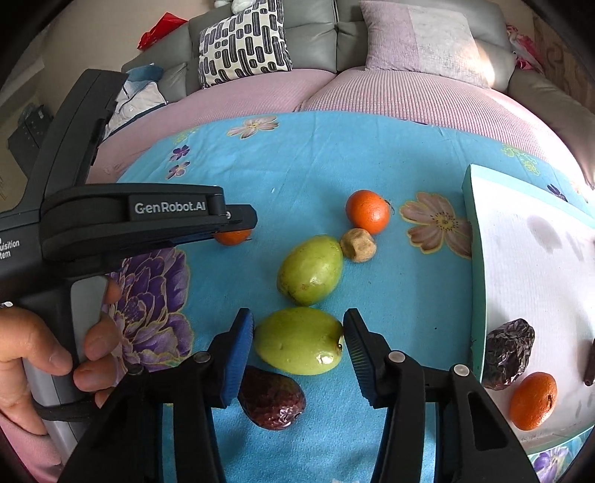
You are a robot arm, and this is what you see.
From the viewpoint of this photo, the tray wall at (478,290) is 112 millimeters away.
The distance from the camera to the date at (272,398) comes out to 101 millimeters.
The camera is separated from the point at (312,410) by 112 millimeters.
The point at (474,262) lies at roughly 129 millimeters from the camera.
